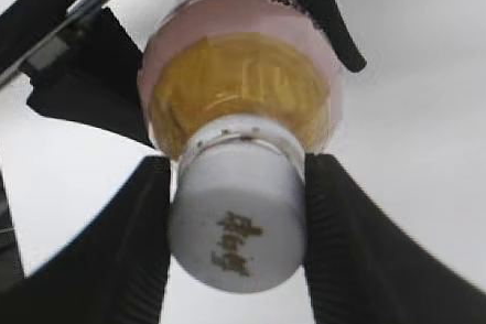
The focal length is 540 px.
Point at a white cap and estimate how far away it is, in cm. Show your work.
Location: (236, 220)
Endpoints: (237, 115), (237, 291)
Span in pixels = 291 − 115 = 176 px
True span ≈ 3.8 cm
Depth = focal length × true span ÷ span in pixels = 540 × 3.8 ÷ 176 = 11.7 cm
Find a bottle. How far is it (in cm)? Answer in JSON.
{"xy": [250, 75], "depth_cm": 14.0}
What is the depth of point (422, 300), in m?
0.07
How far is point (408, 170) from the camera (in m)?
0.33
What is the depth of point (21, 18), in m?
0.17
